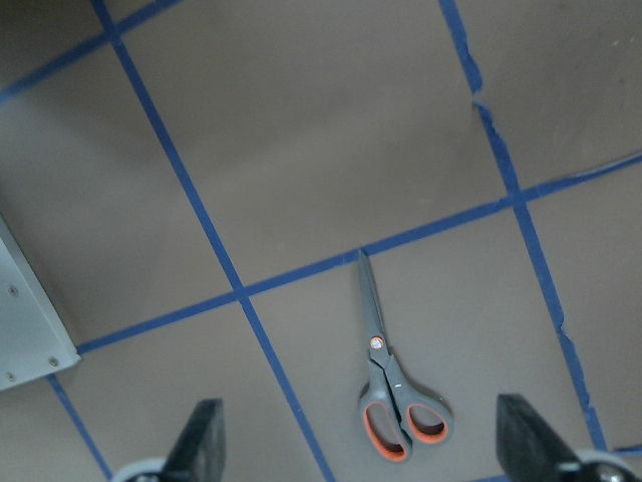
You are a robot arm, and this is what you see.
Q1. Looking at this photo, what's the depth of the scissors at column 392, row 386? Roughly is fine.
A1. 0.40m

Q2. Give me the depth of point column 22, row 236. Roughly is fine.
A2. 0.43m

Q3. Is the distance from the camera to point column 539, row 39 greater than the distance to point column 56, row 167? (yes/no)
A3. No

Q4. At what distance from the camera does point column 333, row 192 appear? Roughly is fine.
A4. 0.37m

Q5. What is the depth value of point column 103, row 137? Roughly is fine.
A5. 0.39m

Q6. Looking at this photo, what's the depth of point column 400, row 24? Roughly is fine.
A6. 0.32m

Q7. Let me check the distance from point column 539, row 39 to the scissors at column 392, row 386. Roughly is fine.
A7. 0.28m

